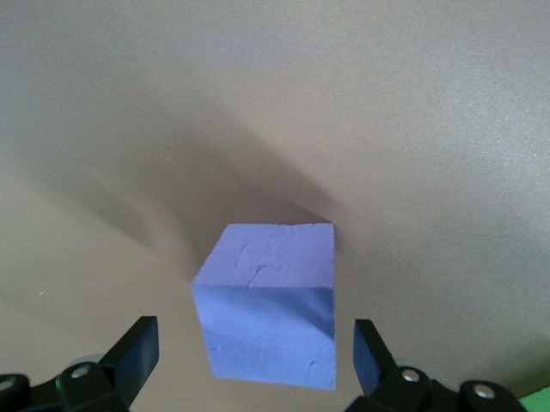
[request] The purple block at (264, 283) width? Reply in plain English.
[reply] About 2.3 inches.
